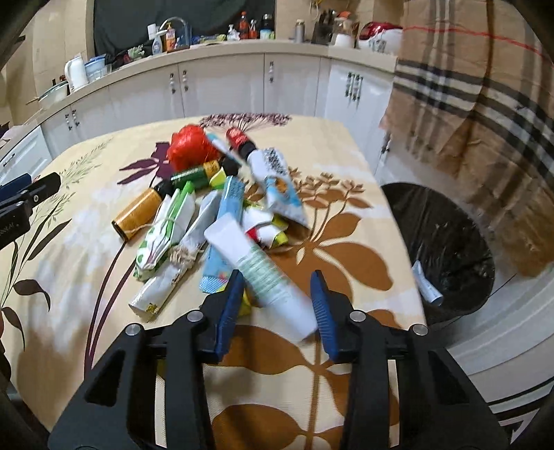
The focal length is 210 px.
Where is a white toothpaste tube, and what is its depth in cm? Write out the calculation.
Location: (277, 294)
Opposite edges: (251, 288), (275, 265)
Span in pixels = √((275 − 251)² + (288 − 265)²) = 33 px
Real span ≈ 2.0 cm
Depth = focal length × real span ÷ span in pixels = 210 × 2.0 ÷ 33 = 12.7 cm
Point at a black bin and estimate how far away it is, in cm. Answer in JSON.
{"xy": [439, 235], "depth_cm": 35.0}
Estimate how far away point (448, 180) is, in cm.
39.1
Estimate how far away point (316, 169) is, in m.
0.234
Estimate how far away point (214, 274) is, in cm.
13.7
